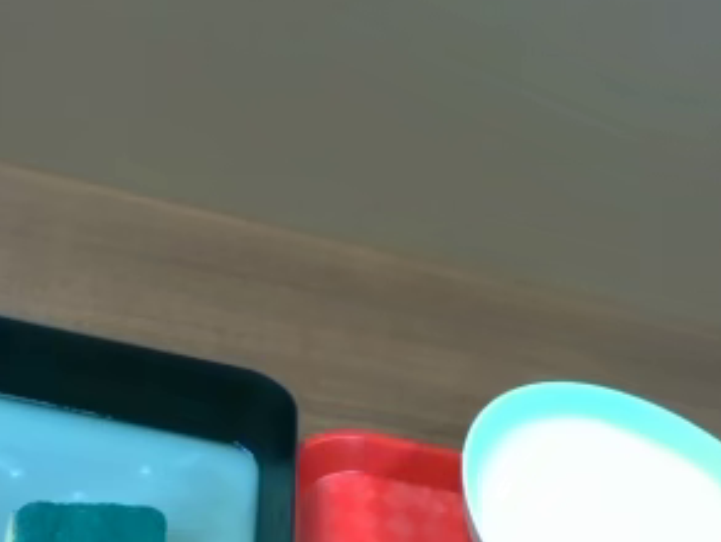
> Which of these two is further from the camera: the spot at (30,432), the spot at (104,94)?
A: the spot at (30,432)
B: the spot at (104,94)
B
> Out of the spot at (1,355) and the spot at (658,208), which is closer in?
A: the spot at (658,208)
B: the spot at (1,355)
B
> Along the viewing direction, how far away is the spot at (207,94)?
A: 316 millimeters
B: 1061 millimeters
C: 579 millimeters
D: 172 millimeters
C
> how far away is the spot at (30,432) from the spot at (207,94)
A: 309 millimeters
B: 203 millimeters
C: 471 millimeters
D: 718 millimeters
A
